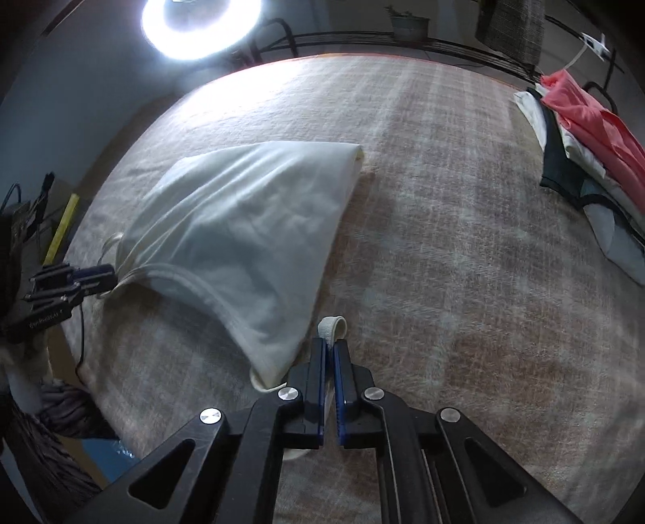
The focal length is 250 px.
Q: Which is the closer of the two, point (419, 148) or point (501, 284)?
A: point (501, 284)
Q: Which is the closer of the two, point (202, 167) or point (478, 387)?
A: point (478, 387)
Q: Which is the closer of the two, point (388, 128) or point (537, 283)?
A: point (537, 283)
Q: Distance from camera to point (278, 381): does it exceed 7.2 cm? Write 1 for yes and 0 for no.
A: 1
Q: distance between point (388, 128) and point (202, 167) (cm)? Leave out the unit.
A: 17.3
